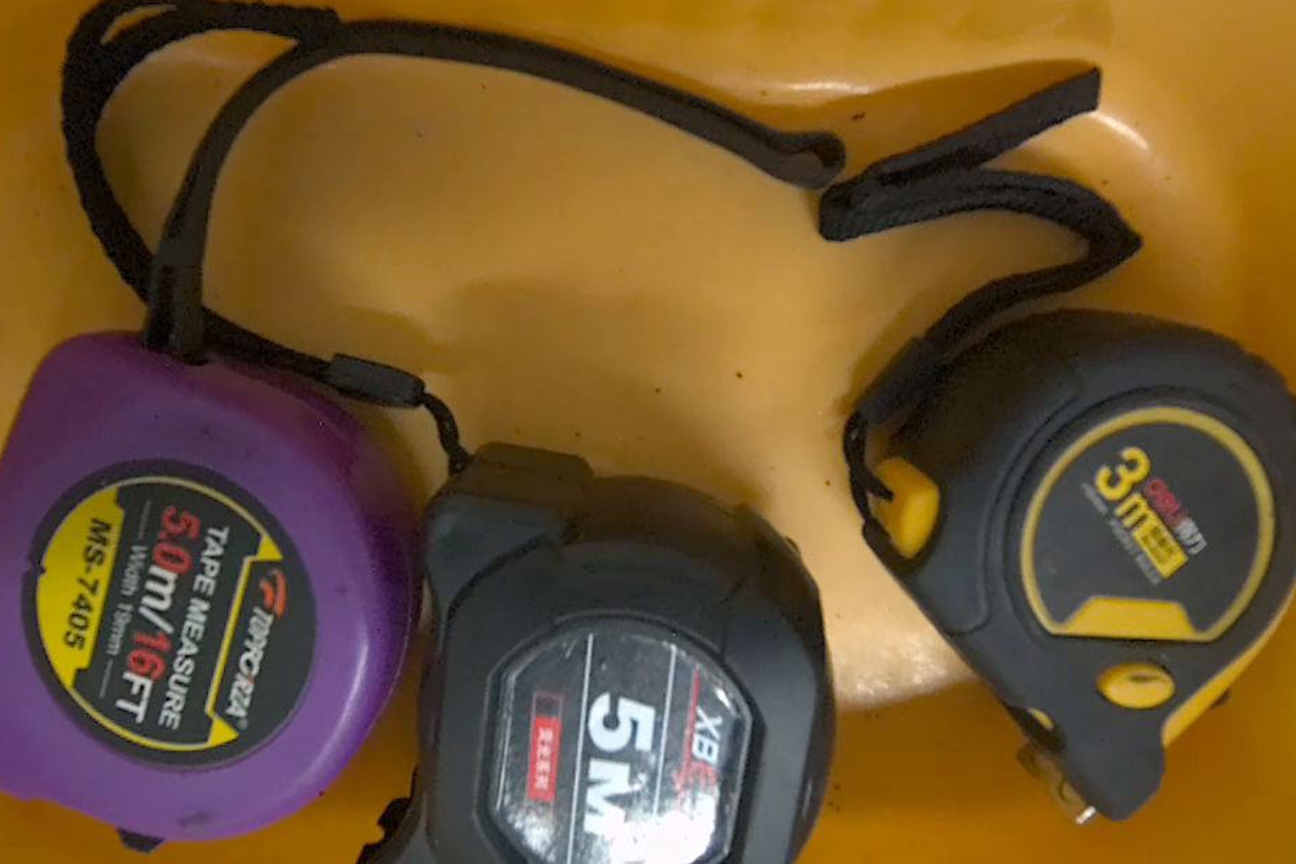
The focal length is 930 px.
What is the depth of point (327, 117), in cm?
15.9
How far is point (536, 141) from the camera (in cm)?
16.1
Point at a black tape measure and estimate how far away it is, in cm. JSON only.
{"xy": [1100, 468], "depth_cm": 13.9}
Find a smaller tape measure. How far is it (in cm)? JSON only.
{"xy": [629, 704], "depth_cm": 13.6}
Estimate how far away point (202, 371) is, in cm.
14.3
